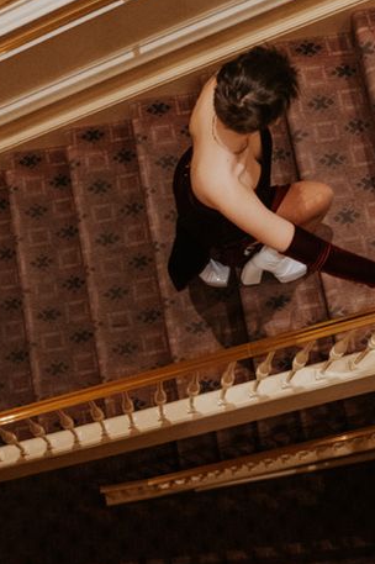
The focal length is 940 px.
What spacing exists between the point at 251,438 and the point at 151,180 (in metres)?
2.42

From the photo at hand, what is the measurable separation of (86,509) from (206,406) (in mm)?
2692

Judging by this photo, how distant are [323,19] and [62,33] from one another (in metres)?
1.20

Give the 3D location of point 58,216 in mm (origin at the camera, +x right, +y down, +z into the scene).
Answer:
(-642, -331, 4775)

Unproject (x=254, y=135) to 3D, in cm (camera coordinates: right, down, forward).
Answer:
(25, -55, 349)

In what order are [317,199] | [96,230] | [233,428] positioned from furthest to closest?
[233,428], [96,230], [317,199]

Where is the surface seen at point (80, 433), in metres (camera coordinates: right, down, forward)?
(-0.46, 0.65, 4.19)

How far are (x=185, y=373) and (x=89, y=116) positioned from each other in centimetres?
165

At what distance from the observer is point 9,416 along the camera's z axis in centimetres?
377

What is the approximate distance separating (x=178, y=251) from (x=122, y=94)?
879 mm

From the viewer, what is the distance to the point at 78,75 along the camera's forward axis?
4315 millimetres

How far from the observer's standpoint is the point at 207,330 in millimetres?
4388

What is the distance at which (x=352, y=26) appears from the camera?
4359 millimetres

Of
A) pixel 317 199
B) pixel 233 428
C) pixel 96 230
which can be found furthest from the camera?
pixel 233 428

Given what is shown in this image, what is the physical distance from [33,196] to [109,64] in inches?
34.3

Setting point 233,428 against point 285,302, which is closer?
point 285,302

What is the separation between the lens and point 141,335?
4546mm

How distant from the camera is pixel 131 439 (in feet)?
14.9

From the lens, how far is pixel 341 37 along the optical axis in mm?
4439

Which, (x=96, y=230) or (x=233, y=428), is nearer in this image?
(x=96, y=230)

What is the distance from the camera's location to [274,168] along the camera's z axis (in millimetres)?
4408

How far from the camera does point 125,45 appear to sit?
13.7ft
